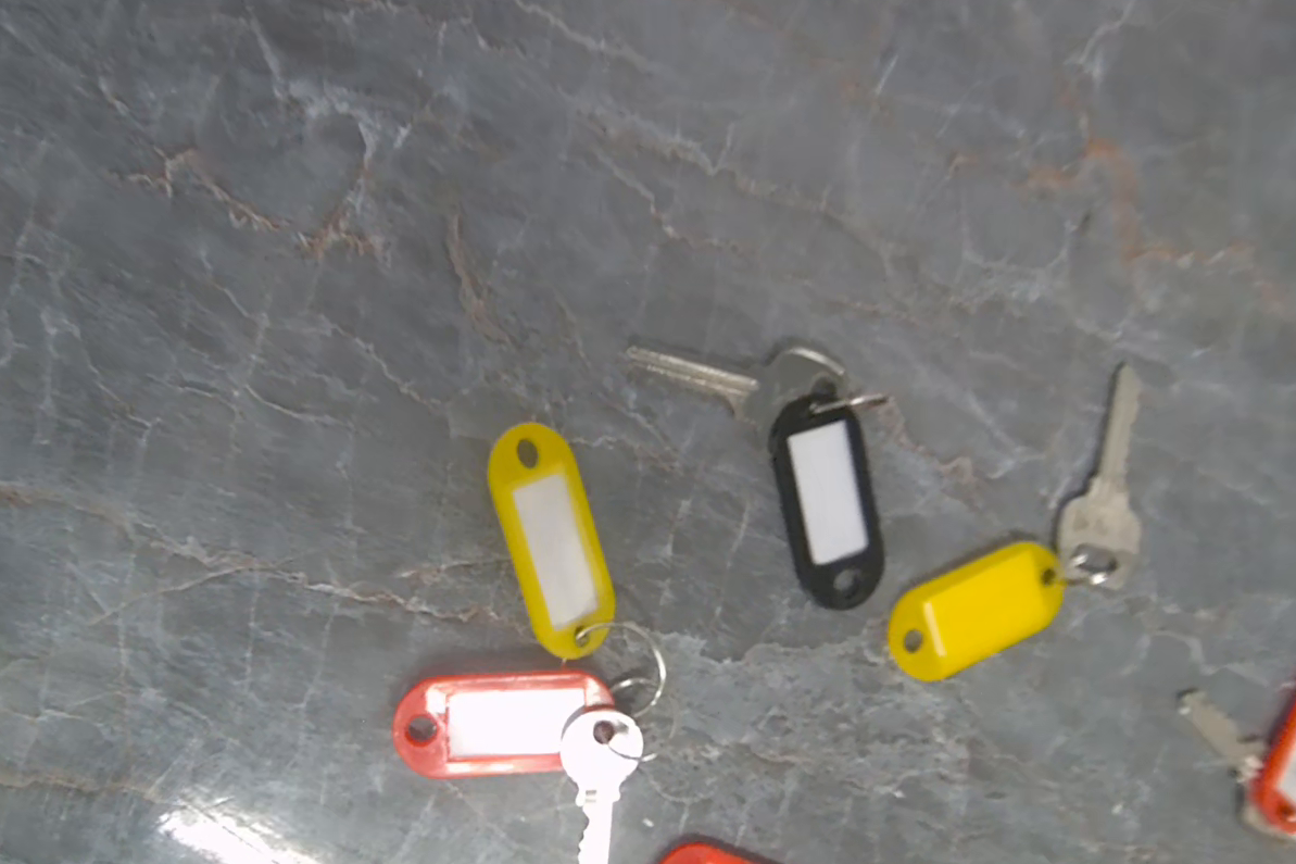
If you start at the black-tagged key at column 815, row 439 and move toward the red-tagged key at column 482, row 724 in the picture, do you go down or up?
1. up
2. down
Answer: 2.
In this photo, which way must the yellow-tagged key at column 989, row 602 travel vertically to reach the black-tagged key at column 815, row 439: up or down?
1. up
2. down
Answer: 1.
Would the yellow-tagged key at column 989, row 602 have to shift to the right or to the left to be centred horizontally in the shot?
1. left
2. right
Answer: 1.
Going by the photo, to move the black-tagged key at column 815, row 439 to where the red-tagged key at column 482, row 724 is, would you go right or left?
1. left
2. right
Answer: 1.
Is the red-tagged key at column 482, row 724 under 1 centimetre wide?
1. No
2. Yes
Answer: 1.
In the robot's view, is the yellow-tagged key at column 989, row 602 narrower than 3.7 centimetres?
1. No
2. Yes
Answer: 2.
